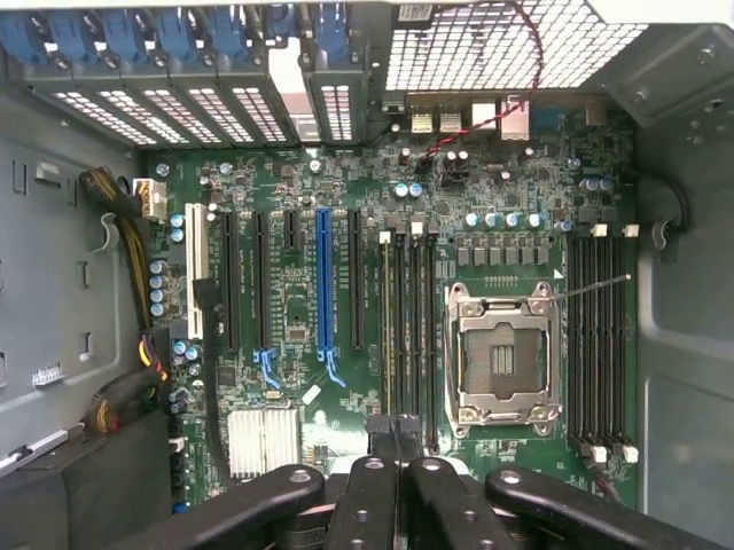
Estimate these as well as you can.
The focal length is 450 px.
Could you work out the distance between pixel column 625, row 487 and the empty processor socket at column 501, row 360? No need to be exact.
Looks like 5 in.
Pixel column 482, row 458 — depth? No need to be exact.
It's roughly 12 in from the lens.
how far is it pixel column 666, row 122 to pixel column 529, row 127
No need to be exact.
roughly 3 in
What depth would a depth sensor at the camera report for the empty processor socket at column 501, row 360? No need to be exact.
12 in.
